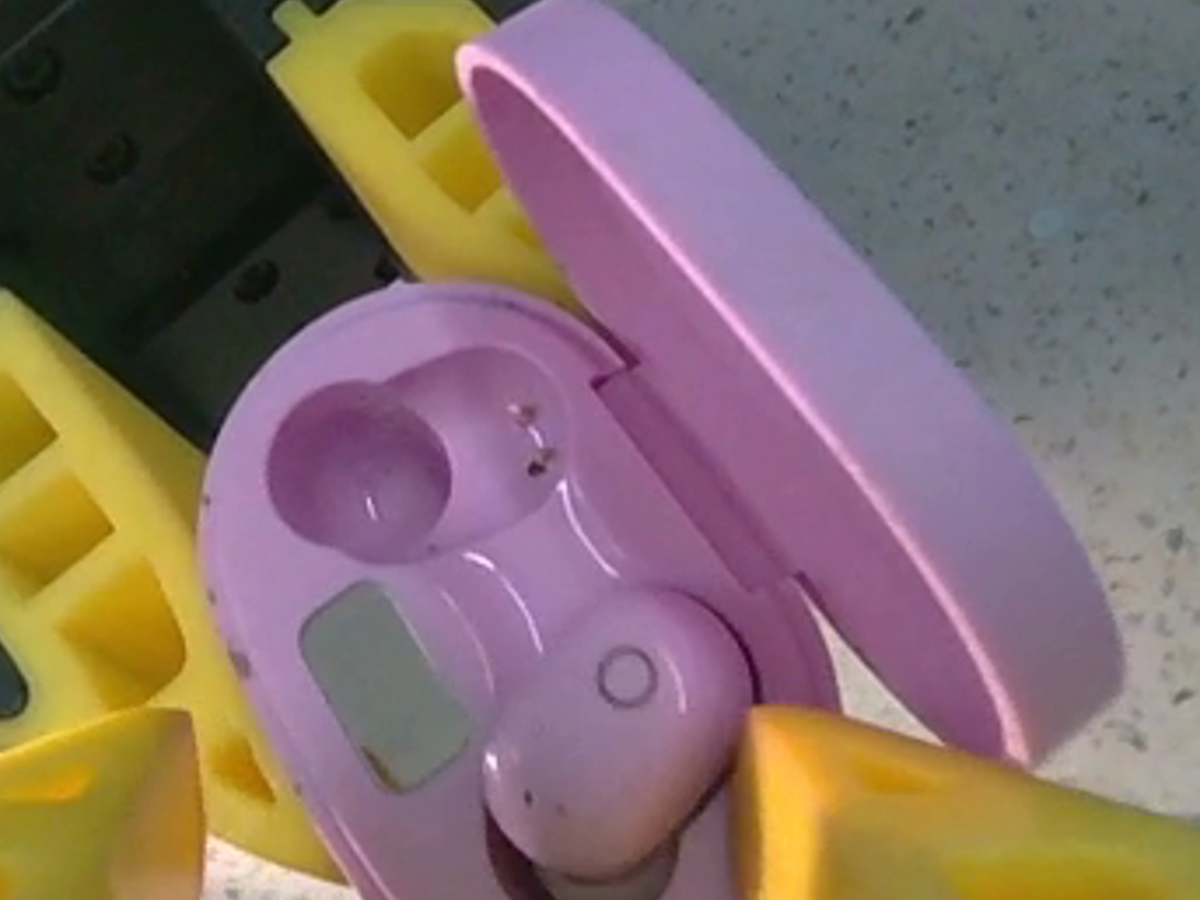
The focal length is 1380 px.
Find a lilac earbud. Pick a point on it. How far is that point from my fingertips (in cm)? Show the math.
Where the fingertips would meet: pixel (469, 779), depth ≈ 9.3 cm
Lilac earbud: pixel (603, 754), depth ≈ 9.4 cm
Forward = object depth - fingertip depth = 9.4 - 9.3 = 0.1 cm
Right of the fingertips ≈ 0.9 cm
Down from the fingertips ≈ -0.1 cm
Straight-line distance = √(forward² + right² + down²) = √(0.1² + 0.9² + (-0.1)²) = 0.9 cm
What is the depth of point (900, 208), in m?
0.317
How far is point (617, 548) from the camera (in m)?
0.104
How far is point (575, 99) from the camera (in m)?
0.083
